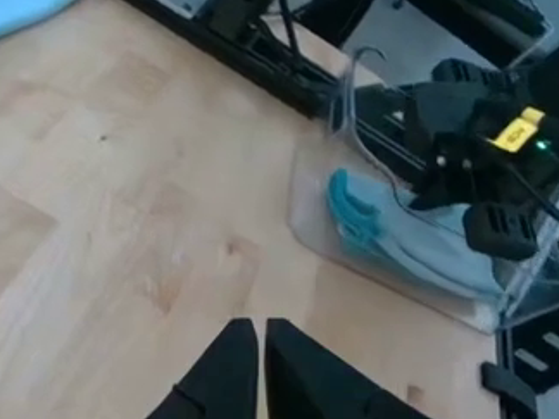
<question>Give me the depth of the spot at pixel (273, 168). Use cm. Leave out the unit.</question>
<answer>51.4</answer>
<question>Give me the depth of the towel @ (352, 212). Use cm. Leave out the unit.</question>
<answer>49.0</answer>
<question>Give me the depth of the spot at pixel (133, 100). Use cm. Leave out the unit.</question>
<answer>47.2</answer>
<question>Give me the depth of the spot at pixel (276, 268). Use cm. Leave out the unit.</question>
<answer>43.5</answer>
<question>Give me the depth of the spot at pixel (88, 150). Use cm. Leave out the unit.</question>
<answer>40.8</answer>
